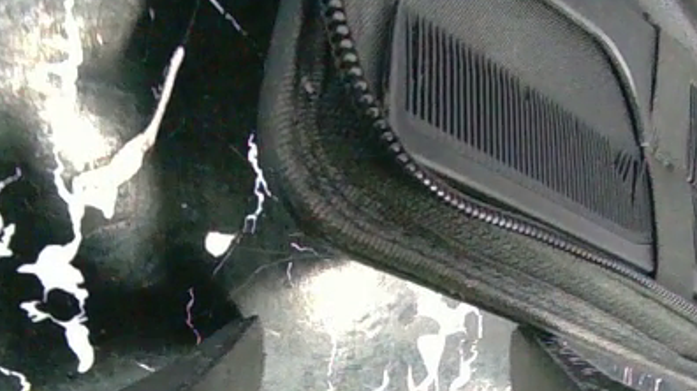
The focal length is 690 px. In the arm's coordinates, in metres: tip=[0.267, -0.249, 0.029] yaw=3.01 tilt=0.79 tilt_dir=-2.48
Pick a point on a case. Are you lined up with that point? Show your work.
Case: pixel (567, 122)
Where the gripper would land if lowered vertically: (336, 308)
Gap right in the picture ≈ 0.039 m
Gap up in the picture ≈ 0.047 m
Picture right, in the arm's axes = (cos(yaw), sin(yaw)) = (cos(3.01), sin(3.01)) = (-0.991, 0.131)
Picture up, in the arm's axes = (-sin(yaw), cos(yaw)) = (-0.131, -0.991)
Move = gap right × picture right + gap up × picture up = 0.039 × (-0.991, 0.131) + 0.047 × (-0.131, -0.991) = (-0.045, -0.041) m
Goal = tip + move = (0.267, -0.249) + (-0.045, -0.041) = (0.222, -0.290) m
Distance to move = √((-0.045)² + (-0.041)²) = 0.061 m
Lined up (within 0.02 m)? 0.061 ≥ 0.02, so no
